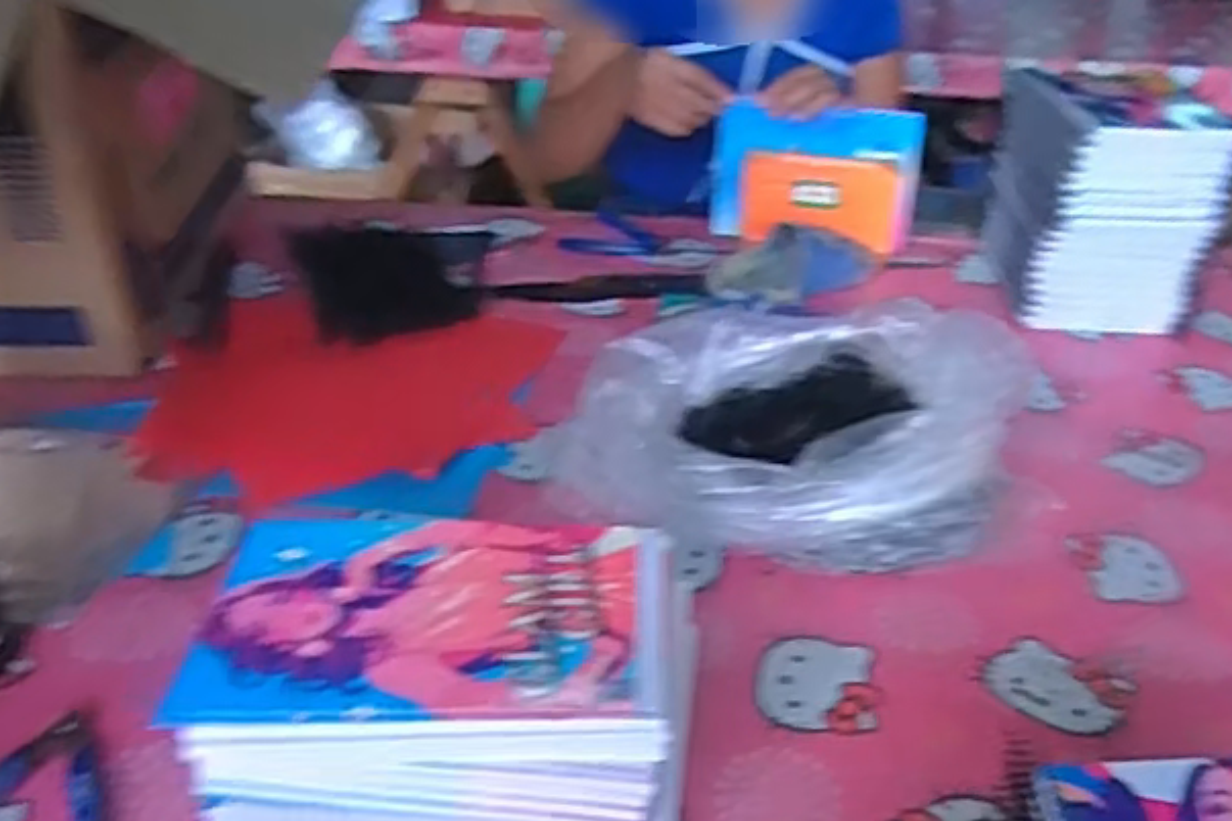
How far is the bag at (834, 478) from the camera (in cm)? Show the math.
Edge pixels: (545, 432), (993, 509)
True size ≈ 32.3 cm
Apparent size = √((993 − 545)² + (509 − 432)²) = 455 px
Focal length ≈ 1160 px
Distance from the camera = focal length × true size ÷ apparent size = 1160 × 32.3 ÷ 455 = 82.3 cm
